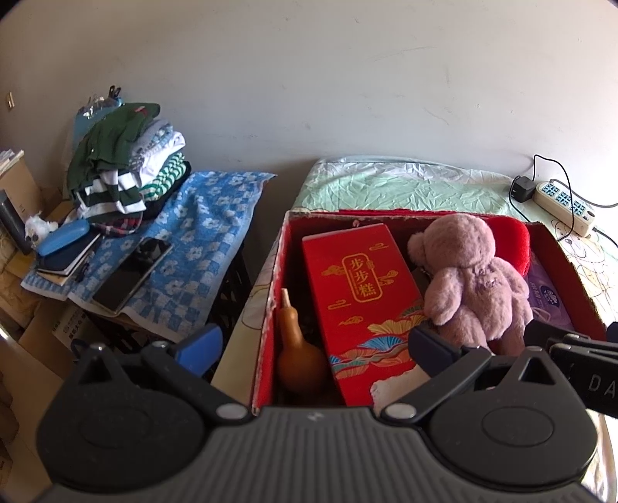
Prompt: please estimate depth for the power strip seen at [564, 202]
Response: 44.9 cm.

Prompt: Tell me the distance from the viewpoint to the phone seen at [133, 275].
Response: 39.3 cm.

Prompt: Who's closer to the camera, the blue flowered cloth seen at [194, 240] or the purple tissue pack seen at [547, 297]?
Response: The purple tissue pack.

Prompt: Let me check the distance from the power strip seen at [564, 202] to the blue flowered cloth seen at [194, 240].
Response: 75.3 cm.

